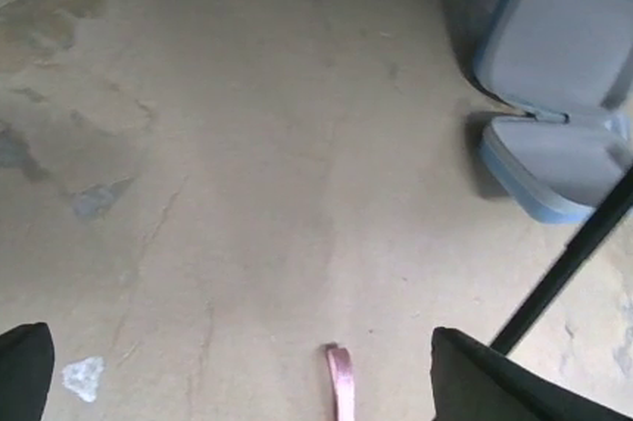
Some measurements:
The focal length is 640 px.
If you swept your gaze across the photo from one side edge to the other, which edge, right or left, should you start from to reach the case lid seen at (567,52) as late as possible?
Options: left | right

left

Which side of the photo is the case lid not on, right or left?
Options: left | right

left

